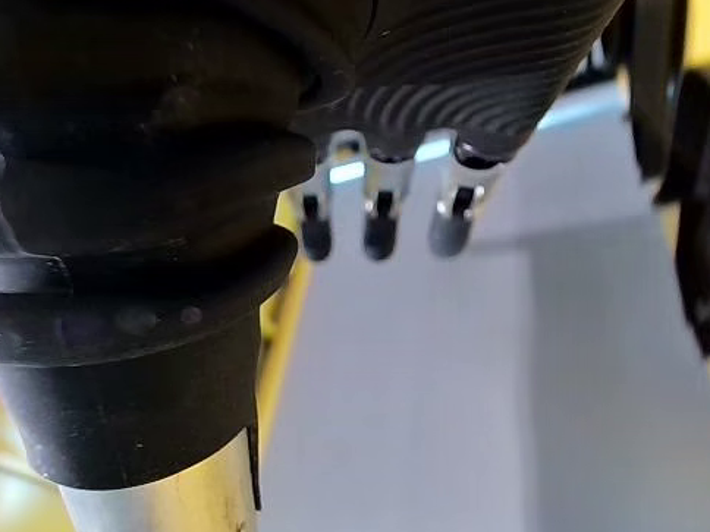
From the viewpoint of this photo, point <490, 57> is 0.073 m away.
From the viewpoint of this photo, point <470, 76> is 0.077 m away.
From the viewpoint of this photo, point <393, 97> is 0.082 m away.
